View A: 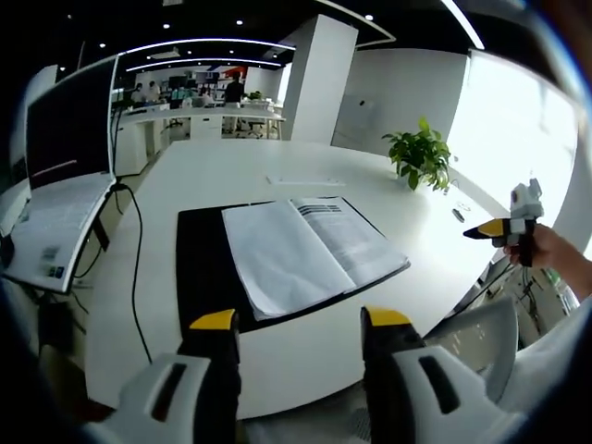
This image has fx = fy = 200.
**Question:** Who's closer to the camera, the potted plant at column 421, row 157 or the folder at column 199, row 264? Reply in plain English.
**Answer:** Between the potted plant at column 421, row 157 and the folder at column 199, row 264, the lens is nearest to the folder.

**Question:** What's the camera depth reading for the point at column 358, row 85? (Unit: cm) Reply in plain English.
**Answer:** The picture puts the point at column 358, row 85 at a depth of 294.0 cm.

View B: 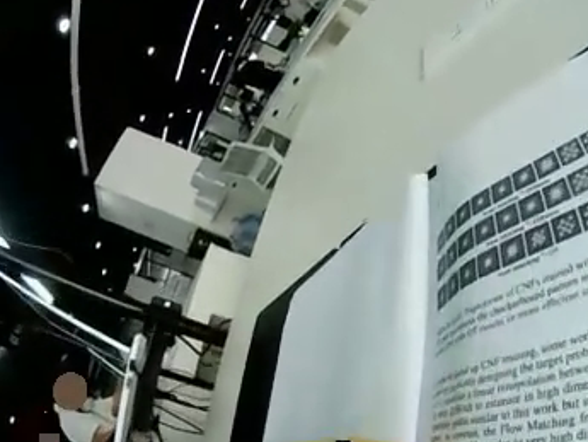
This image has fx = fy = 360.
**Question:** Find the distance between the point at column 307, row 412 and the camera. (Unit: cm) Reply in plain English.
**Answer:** Judging by eye, the point at column 307, row 412 is 18.4 cm from the camera.

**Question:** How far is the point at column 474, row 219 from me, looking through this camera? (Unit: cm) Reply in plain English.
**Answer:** From where the picture was taken, the point at column 474, row 219 is about 11.6 cm away.

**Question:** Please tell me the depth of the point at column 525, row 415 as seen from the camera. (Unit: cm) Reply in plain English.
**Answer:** The z-distance from the camera to the point at column 525, row 415 is 6.3 cm.

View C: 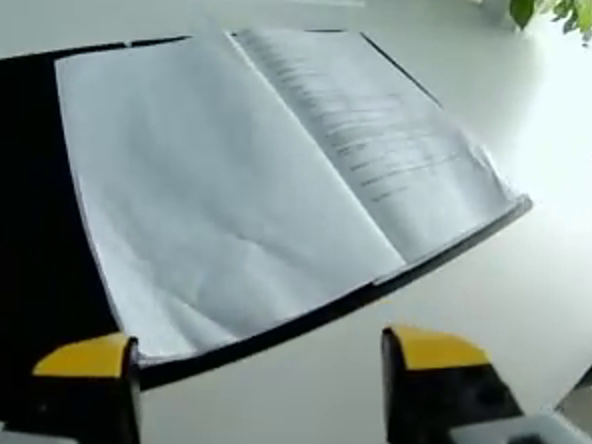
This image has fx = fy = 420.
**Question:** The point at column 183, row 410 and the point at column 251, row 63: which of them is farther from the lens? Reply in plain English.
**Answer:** When the point at column 183, row 410 and the point at column 251, row 63 are compared by camera distance, the farther is the point at column 251, row 63.

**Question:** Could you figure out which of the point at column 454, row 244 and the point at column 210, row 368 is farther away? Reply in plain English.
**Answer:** Measured from the camera, the farther of the point at column 454, row 244 and the point at column 210, row 368 is the point at column 454, row 244.

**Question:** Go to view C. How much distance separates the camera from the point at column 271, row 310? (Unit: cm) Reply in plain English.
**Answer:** The range from the camera to the point at column 271, row 310 is 24.3 cm.

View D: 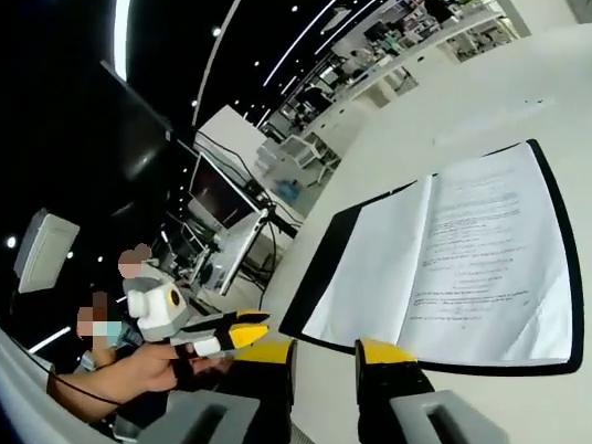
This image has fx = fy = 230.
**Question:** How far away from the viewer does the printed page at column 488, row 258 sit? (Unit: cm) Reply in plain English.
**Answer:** From where the picture was taken, the printed page at column 488, row 258 is about 17.9 cm away.

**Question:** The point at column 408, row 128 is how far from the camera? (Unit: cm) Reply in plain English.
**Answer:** The estimated depth of the point at column 408, row 128 from the camera is 58.6 cm.

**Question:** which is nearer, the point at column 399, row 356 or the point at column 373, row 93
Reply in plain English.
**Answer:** In the comparison between the point at column 399, row 356 and the point at column 373, row 93, the closer to the camera is the point at column 399, row 356.

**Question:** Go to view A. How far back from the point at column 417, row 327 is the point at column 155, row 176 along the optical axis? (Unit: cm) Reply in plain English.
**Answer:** Behind the point at column 417, row 327, at a greater camera distance, sits the point at column 155, row 176, by 25.9 cm.

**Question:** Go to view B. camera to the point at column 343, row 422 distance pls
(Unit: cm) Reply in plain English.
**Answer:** The scene depth at the point at column 343, row 422 is 14.2 cm.

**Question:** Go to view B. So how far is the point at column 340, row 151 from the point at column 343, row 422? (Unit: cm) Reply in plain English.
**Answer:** The straight-line distance between the point at column 340, row 151 and the point at column 343, row 422 is 28.8 cm.

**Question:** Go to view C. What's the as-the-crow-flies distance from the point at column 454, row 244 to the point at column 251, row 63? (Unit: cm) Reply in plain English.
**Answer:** The direct distance between the point at column 454, row 244 and the point at column 251, row 63 works out to 24.8 cm.

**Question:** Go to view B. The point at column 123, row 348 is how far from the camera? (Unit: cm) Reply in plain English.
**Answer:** The z-distance from the camera to the point at column 123, row 348 is 43.6 cm.

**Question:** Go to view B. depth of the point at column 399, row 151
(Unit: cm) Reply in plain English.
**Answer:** The range from the camera to the point at column 399, row 151 is 23.6 cm.

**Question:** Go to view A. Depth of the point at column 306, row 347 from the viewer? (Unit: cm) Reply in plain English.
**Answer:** The distance between the lens and the point at column 306, row 347 is 23.6 cm.

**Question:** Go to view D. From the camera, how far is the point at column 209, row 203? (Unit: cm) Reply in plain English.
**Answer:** From the lens, the point at column 209, row 203 is about 81.1 cm away.

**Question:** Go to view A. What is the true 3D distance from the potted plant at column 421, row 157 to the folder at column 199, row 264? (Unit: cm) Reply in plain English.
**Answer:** The segment joining the potted plant at column 421, row 157 and the folder at column 199, row 264 has a length of 96.0 cm.

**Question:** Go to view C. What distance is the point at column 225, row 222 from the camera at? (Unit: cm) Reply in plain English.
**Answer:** In camera coordinates, the point at column 225, row 222 has a depth of 27.0 cm.

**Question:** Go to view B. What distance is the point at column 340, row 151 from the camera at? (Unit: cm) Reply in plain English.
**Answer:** The scene depth at the point at column 340, row 151 is 37.7 cm.

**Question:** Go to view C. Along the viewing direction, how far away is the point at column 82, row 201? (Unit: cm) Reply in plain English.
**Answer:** The estimated depth of the point at column 82, row 201 from the camera is 25.1 cm.

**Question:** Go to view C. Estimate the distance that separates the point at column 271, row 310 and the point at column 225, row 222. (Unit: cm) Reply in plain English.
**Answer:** The estimated distance from the point at column 225, row 222 to the point at column 271, row 310 is 6.6 cm.

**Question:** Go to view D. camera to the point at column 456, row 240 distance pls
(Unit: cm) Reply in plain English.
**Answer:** The picture puts the point at column 456, row 240 at a depth of 23.1 cm.

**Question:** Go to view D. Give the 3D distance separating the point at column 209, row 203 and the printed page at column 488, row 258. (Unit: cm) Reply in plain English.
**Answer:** The vector from the point at column 209, row 203 to the printed page at column 488, row 258 has a length of 82.2 cm.

